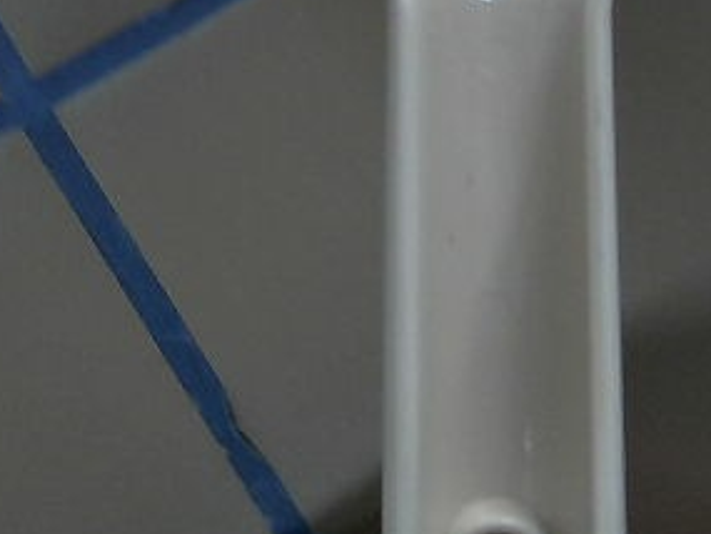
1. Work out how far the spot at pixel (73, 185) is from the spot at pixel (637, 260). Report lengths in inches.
Estimated: 6.2 inches.
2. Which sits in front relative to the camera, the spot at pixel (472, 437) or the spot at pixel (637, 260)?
It looks like the spot at pixel (472, 437) is nearer.
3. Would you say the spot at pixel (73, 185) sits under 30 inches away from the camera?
yes
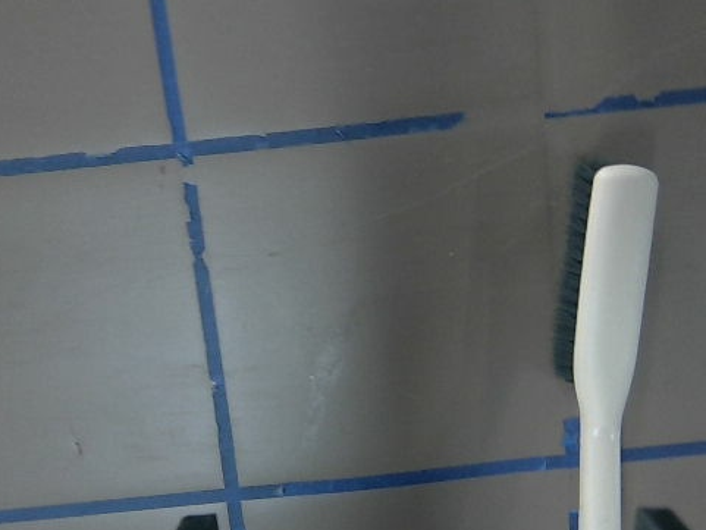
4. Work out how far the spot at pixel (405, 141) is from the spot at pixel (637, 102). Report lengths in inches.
Estimated: 6.0 inches.
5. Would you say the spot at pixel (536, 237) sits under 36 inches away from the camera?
yes
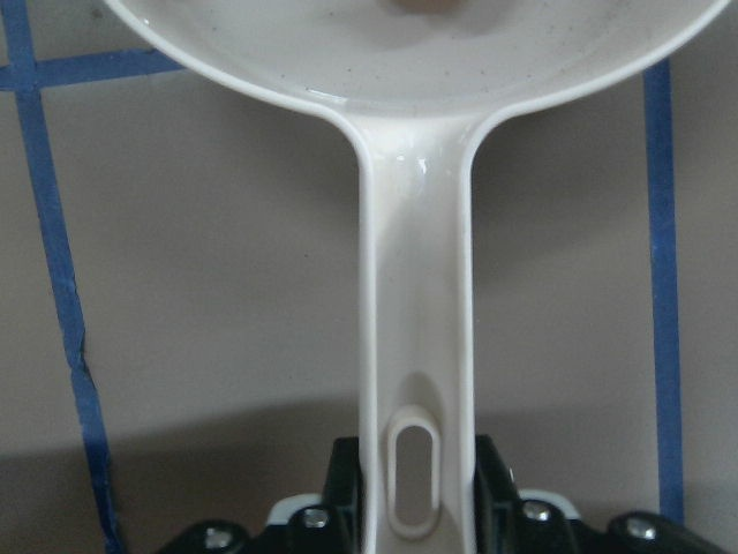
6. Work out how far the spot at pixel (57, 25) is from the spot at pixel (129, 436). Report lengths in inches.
Estimated: 6.5 inches.
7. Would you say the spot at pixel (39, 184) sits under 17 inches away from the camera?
yes
